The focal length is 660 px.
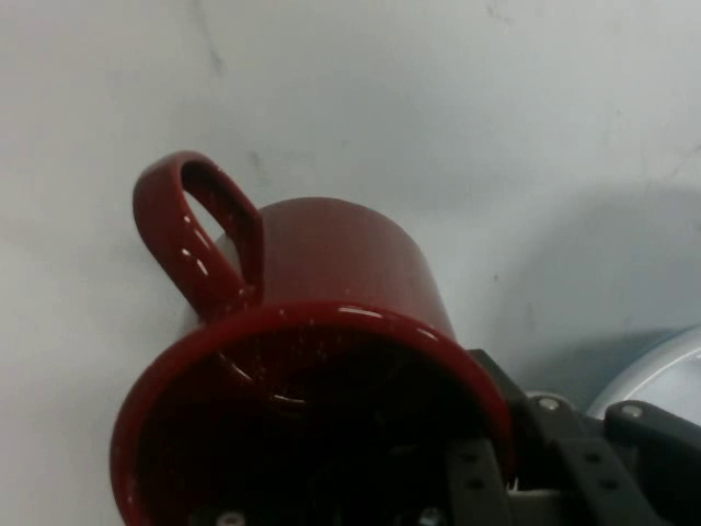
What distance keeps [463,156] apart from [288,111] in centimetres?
7.5

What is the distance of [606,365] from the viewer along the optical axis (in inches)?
10.98

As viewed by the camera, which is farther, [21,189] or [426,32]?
[21,189]

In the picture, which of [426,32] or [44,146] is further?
[44,146]

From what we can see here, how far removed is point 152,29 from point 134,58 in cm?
1.5

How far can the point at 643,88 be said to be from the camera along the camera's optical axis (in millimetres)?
258

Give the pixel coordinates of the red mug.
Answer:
[318, 362]

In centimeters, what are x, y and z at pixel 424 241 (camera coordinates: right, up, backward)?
(3.1, 0.9, -27.7)

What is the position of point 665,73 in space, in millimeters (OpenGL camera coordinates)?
(121, 72, -257)

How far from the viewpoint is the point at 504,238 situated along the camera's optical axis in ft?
0.899

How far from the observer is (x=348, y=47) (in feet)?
0.880

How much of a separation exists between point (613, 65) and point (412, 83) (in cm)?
7.7

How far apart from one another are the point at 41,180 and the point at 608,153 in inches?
9.42

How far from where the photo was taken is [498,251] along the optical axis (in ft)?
0.903

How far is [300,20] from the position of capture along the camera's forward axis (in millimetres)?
268

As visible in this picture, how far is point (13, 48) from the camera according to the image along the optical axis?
0.284 m

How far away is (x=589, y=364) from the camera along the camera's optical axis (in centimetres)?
28.0
